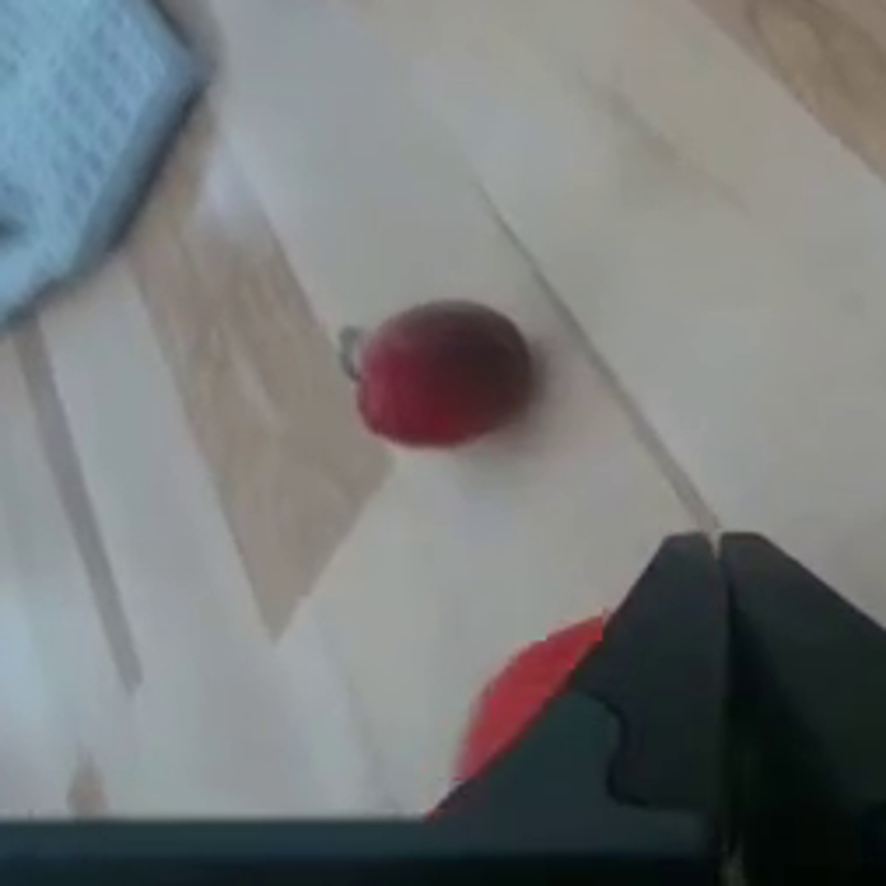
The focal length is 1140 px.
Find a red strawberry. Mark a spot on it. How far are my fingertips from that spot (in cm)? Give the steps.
Where the fingertips would meet: pixel (717, 578), depth ≈ 10.9 cm
Red strawberry: pixel (443, 362), depth ≈ 15.8 cm
Forward = object depth − fingertip depth = 15.8 − 10.9 = 4.9 cm
Right of the fingertips ≈ -3.3 cm
Down from the fingertips ≈ -2.2 cm
Total distance = √(forward² + right² + down²) = √(4.9² + (-3.3)² + (-2.2)²) = 6.3 cm
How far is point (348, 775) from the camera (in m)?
0.186
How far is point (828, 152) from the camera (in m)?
0.139
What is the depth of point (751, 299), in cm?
14.4
